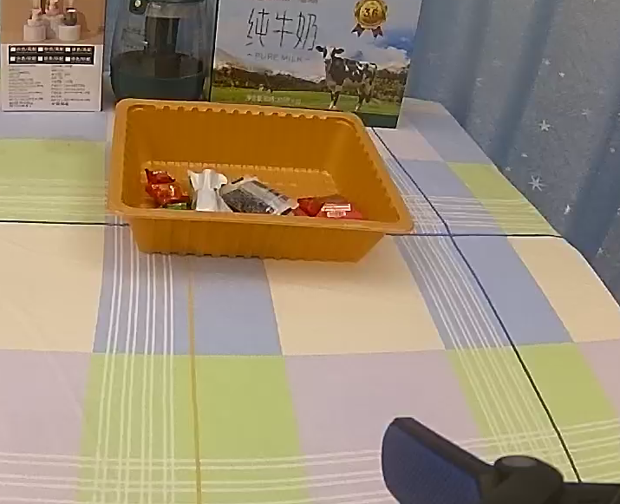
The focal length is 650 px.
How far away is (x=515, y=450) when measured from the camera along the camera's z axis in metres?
0.473

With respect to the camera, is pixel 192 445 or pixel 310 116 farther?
pixel 310 116

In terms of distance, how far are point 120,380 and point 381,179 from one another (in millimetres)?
333

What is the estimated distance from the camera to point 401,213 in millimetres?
605

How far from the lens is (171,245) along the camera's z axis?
0.577 m

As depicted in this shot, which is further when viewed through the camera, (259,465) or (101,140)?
(101,140)

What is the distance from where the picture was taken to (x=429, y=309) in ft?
1.962

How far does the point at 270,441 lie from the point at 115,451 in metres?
0.106

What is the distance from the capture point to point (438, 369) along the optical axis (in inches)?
21.04

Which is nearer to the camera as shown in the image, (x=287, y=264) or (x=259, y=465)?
(x=259, y=465)

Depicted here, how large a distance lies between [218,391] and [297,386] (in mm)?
62

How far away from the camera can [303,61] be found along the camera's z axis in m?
0.841

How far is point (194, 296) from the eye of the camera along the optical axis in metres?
0.547

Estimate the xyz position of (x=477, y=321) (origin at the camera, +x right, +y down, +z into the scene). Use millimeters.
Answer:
(160, 63, 598)

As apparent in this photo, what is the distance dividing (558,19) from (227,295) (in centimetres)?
81.6

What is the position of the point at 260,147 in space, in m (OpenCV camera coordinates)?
(-0.054, -0.118, 0.724)

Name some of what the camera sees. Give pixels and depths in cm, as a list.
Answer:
- table (188, 410): 44.5 cm

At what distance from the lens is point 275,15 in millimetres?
797
